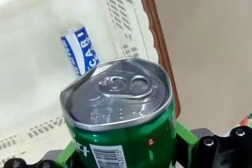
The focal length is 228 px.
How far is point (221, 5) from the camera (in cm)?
63.1
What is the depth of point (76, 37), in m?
0.423
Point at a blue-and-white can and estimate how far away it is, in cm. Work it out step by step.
Location: (79, 49)
Edges: (69, 56), (92, 46)
Apparent size = √((92 − 69)² + (56 − 46)²) = 25 px
True size ≈ 5.0 cm
Depth = focal length × true size ÷ apparent size = 228 × 5.0 ÷ 25 = 45.6 cm
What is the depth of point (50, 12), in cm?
43.2
